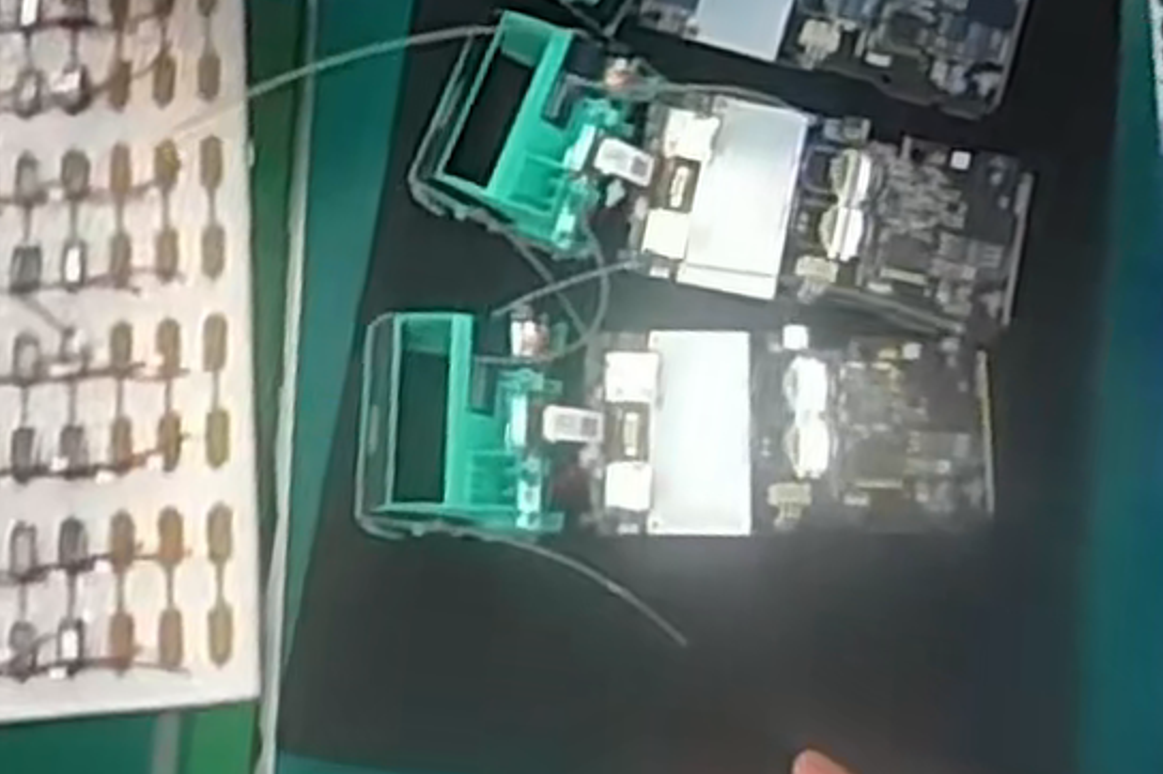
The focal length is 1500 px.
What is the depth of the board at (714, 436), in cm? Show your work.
Edges: (363, 420), (993, 440)
Actual size ≈ 19.9 cm
Apparent size = √((993 - 363)² + (440 - 420)²) = 630 px
Distance = focal length · actual size / apparent size = 1500 · 19.9 / 630 = 47.4 cm
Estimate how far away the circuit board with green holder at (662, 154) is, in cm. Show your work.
Edges: (411, 158), (1029, 190)
Actual size ≈ 20.4 cm
Apparent size = √((1029 - 411)² + (190 - 158)²) = 619 px
Distance = focal length · actual size / apparent size = 1500 · 20.4 / 619 = 49.4 cm
